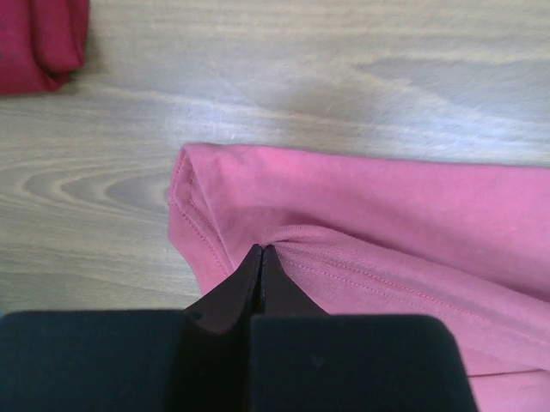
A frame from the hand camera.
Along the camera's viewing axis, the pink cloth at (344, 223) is 191 millimetres out.
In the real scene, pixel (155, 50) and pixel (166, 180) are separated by 71 millimetres, point to point.
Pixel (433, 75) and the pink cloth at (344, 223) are 91 millimetres apart.
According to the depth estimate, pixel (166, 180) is 196 millimetres from the camera.
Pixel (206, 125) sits 187 millimetres from the camera.
